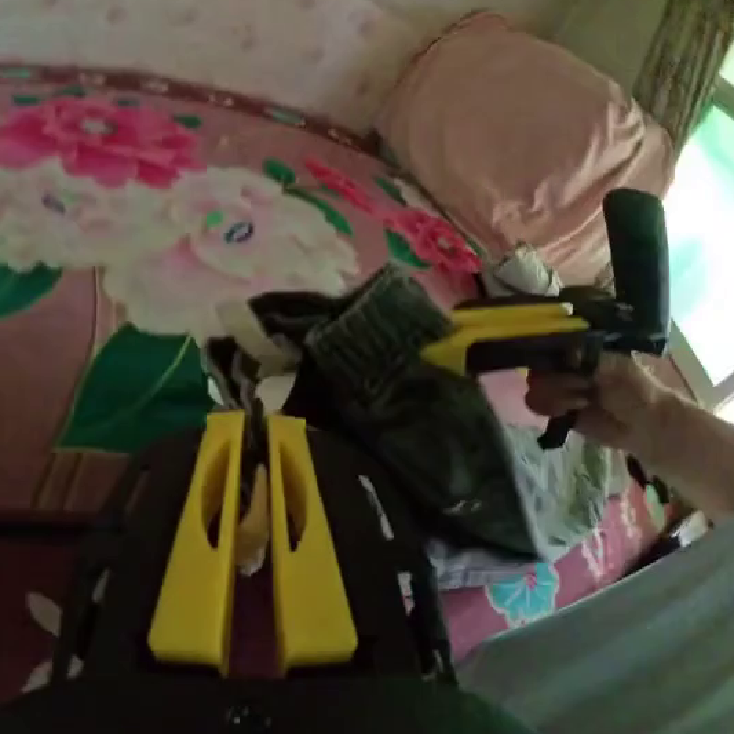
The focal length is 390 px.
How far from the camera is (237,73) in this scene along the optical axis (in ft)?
5.388

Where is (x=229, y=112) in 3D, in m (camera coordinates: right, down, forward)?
(-0.532, -1.167, 1.481)

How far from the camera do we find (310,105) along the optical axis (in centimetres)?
195.1

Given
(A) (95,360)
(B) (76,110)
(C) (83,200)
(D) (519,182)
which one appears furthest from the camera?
(D) (519,182)

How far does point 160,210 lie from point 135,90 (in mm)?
1105

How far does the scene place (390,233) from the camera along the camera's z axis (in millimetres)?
1350

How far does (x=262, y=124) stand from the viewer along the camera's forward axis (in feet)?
5.056

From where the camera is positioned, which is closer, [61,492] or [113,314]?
[61,492]

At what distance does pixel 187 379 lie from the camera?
52.8 cm

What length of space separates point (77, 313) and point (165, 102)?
135.1 centimetres

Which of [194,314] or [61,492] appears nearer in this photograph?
[61,492]

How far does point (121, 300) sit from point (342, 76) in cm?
206.5

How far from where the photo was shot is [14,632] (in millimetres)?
206

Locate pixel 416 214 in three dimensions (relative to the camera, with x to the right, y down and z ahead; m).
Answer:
(0.238, -0.662, 1.668)

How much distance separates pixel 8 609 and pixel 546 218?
6.792 feet

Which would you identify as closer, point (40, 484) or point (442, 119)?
point (40, 484)

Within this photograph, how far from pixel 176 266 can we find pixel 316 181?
847 mm

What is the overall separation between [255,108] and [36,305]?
1.669 m

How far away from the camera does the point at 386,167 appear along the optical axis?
1945 millimetres

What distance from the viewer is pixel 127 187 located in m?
0.769

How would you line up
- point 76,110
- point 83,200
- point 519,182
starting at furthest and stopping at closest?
point 519,182 > point 76,110 > point 83,200

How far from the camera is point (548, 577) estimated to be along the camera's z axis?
0.744m

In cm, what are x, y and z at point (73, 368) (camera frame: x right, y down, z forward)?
(-39.6, -0.9, 42.7)
